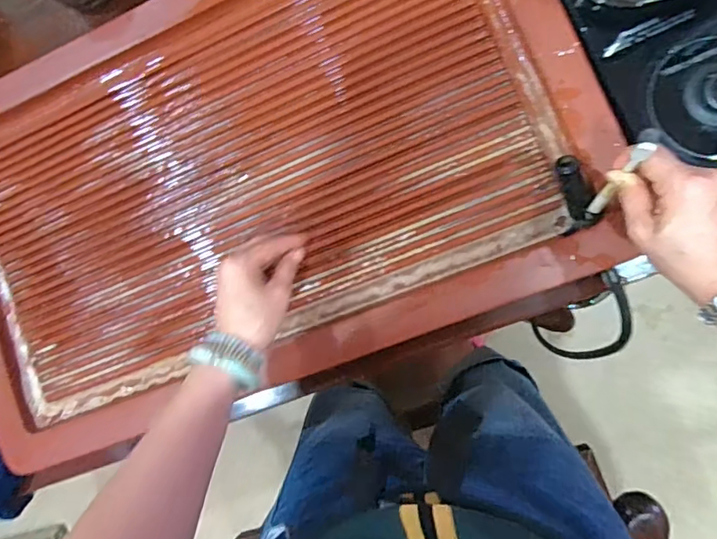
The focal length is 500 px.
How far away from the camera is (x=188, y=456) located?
0.388 m

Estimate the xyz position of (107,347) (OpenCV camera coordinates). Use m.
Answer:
(-0.299, 0.090, 0.598)

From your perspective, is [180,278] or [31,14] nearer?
[180,278]

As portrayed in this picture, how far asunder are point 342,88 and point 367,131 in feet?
0.182

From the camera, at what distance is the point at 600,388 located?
1.259 meters

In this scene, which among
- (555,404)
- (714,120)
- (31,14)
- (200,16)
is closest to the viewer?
(714,120)

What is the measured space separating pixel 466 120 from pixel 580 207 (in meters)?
0.145

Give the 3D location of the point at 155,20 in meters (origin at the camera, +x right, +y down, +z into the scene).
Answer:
(-0.242, -0.295, 0.552)

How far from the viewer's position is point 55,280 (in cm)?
60.3

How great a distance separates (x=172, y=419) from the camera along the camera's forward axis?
382 mm

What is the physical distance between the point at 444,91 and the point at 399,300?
0.231m

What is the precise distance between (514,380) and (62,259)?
69.2 cm

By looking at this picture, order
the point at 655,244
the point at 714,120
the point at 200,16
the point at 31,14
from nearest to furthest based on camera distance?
the point at 655,244, the point at 714,120, the point at 200,16, the point at 31,14

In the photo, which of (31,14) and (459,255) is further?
(31,14)

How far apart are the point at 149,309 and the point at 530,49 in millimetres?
511

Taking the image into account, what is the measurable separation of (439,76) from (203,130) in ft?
0.896

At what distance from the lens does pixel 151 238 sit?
58.3cm

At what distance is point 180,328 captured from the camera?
0.584m

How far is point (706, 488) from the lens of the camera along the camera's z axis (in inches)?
49.36

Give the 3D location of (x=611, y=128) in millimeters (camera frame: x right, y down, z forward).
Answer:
(246, -140, 491)

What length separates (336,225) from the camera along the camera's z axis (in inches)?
22.07

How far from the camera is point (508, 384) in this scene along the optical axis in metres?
0.830

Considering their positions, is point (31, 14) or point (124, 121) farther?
point (31, 14)
